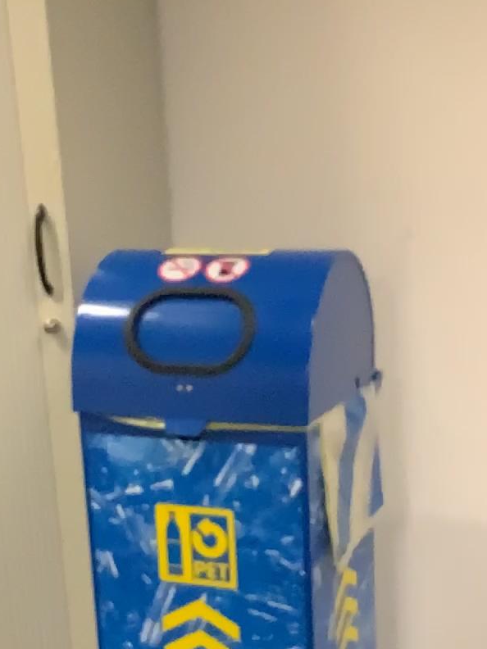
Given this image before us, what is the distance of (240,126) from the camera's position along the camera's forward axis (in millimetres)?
2485

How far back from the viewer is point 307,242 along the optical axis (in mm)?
2481

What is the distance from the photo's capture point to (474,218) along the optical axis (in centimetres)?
238

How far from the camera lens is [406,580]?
2584 mm

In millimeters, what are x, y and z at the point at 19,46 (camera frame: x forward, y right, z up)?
(2144, -362, 447)

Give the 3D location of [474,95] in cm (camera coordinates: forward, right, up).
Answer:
(233, 39, 39)

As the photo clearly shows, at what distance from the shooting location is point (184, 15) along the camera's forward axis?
2471 millimetres

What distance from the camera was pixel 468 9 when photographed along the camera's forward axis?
2.30m

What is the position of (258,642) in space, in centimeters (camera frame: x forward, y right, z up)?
(197, 2, -48)

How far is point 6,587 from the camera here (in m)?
2.40

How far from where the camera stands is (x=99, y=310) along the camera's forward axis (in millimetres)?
1978

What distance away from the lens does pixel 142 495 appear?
6.51ft
